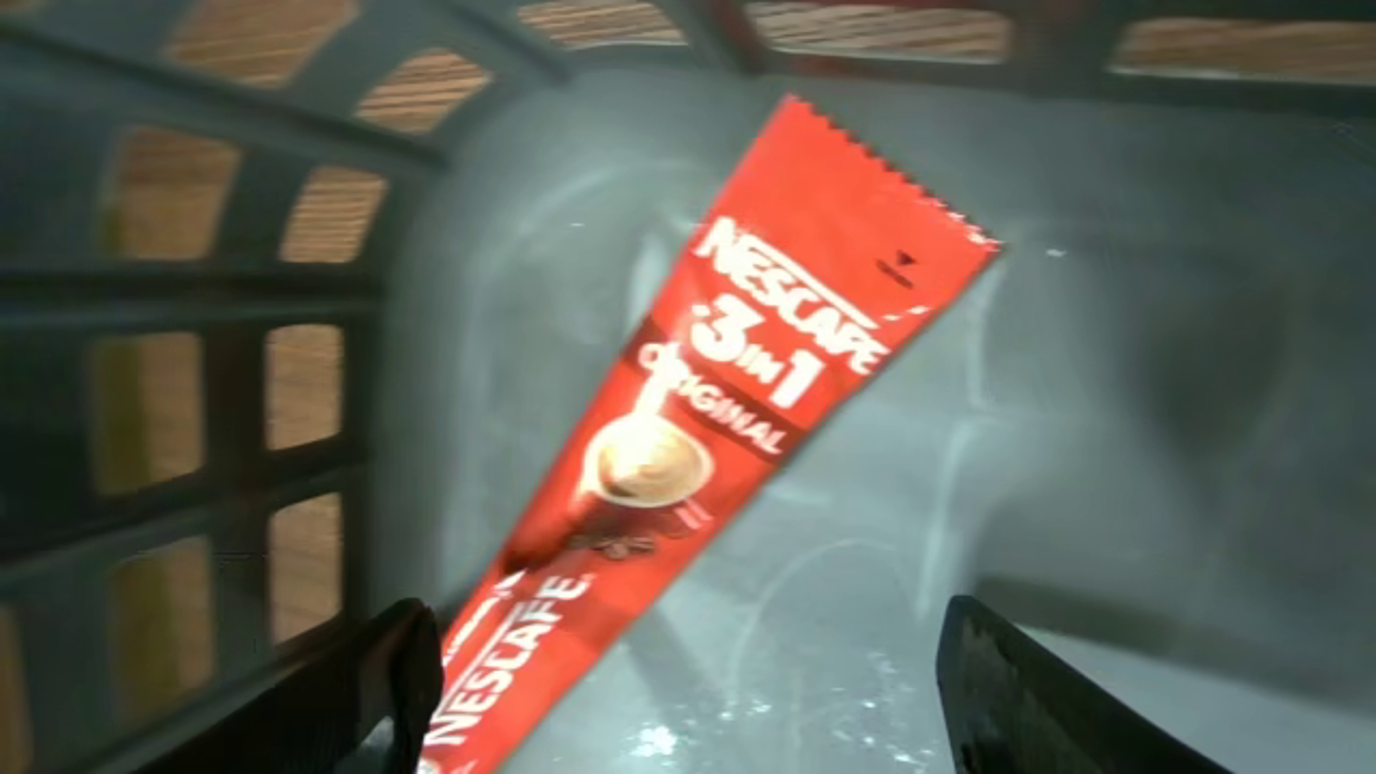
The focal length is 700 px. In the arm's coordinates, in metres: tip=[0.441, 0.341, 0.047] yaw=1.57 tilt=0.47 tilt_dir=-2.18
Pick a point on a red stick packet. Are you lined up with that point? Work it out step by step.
Red stick packet: at (828, 259)
Spot straight below the gripper: (767, 530)
Gap right in the image ≈ 0.011 m
Gap up in the image ≈ 0.051 m
Image right, in the arm's axes = (cos(yaw), sin(yaw)) = (cos(1.57), sin(1.57)) = (0.001, 1.000)
Image up, in the arm's axes = (-sin(yaw), cos(yaw)) = (-1.000, 0.001)
Move = gap right × image right + gap up × image up = 0.011 × (0.001, 1.000) + 0.051 × (-1.000, 0.001) = (-0.051, 0.011) m
New position = tip + move = (0.441, 0.341) + (-0.051, 0.011) = (0.390, 0.352) m
Length of the move = √((-0.051)² + 0.011²) = 0.052 m
Lined up (within 0.02 m)? 0.052 ≥ 0.02, so no
